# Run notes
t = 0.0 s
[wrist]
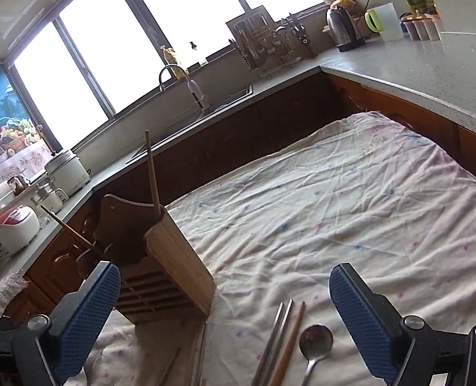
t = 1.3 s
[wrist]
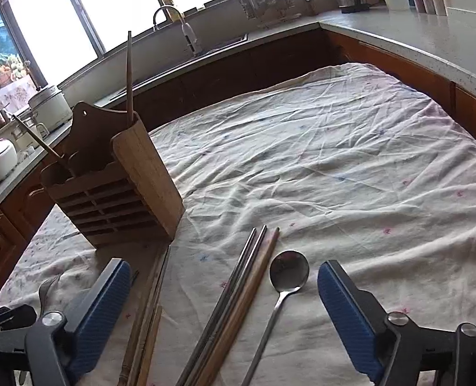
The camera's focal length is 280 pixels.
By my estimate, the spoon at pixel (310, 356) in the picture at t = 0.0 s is 0.23 m from the camera.
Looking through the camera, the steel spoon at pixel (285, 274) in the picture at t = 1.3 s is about 0.22 m away.
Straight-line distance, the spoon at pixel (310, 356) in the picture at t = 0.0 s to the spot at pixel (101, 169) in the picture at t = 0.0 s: 2.12 m.
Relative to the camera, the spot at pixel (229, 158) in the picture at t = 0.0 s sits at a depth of 1.39 m.
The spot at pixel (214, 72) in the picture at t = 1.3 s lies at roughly 1.22 m from the camera.
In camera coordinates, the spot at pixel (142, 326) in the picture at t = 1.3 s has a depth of 0.23 m.
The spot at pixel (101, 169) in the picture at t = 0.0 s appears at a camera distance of 1.99 m.
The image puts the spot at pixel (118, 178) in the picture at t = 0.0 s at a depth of 1.46 m.
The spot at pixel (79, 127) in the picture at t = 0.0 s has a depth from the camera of 2.12 m.
